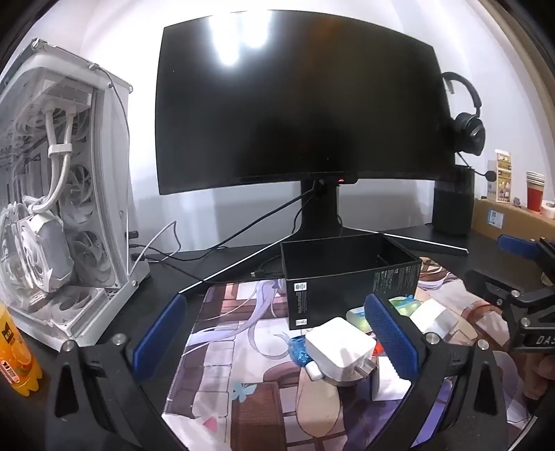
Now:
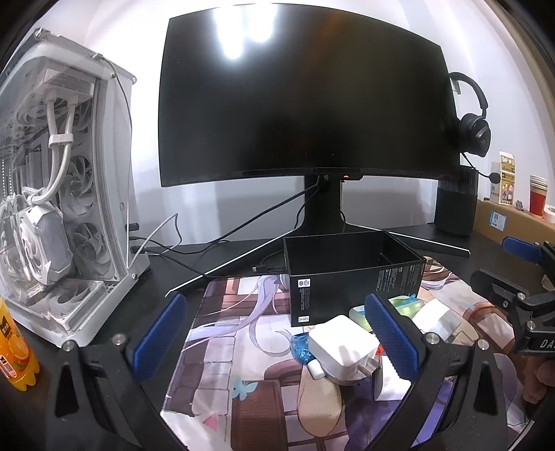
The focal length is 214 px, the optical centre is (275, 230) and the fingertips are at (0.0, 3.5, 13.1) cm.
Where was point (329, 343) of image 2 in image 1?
[326, 345]
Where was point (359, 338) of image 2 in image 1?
[356, 339]
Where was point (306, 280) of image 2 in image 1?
[302, 284]
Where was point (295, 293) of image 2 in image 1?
[292, 296]
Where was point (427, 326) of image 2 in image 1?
[424, 326]
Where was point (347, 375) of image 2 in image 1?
[344, 376]
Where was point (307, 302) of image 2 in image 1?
[304, 305]
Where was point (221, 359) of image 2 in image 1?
[221, 362]
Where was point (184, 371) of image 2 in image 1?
[184, 374]
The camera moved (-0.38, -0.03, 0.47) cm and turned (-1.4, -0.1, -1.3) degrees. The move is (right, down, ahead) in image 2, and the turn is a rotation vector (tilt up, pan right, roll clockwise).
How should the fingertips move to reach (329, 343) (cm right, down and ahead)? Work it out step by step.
Match in image 1: (326, 345)
Lens distortion: too large to triangulate
Depth by eye: about 15.9 cm
Right of the camera: about 4.6 cm
Down from the camera: about 9.6 cm
From the fingertips = (right, down, depth) - fingertips = (4.6, 9.6, 15.9) - (0.0, 3.5, 13.1) = (4.6, 6.1, 2.8) cm
Is that point where the fingertips would close? no
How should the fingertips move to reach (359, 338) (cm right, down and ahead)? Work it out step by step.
Match in image 1: (356, 339)
Lens distortion: too large to triangulate
Depth by eye: about 15.9 cm
Right of the camera: about 7.4 cm
Down from the camera: about 9.4 cm
From the fingertips = (right, down, depth) - fingertips = (7.4, 9.4, 15.9) - (0.0, 3.5, 13.1) = (7.4, 5.9, 2.8) cm
Is that point where the fingertips would close? no
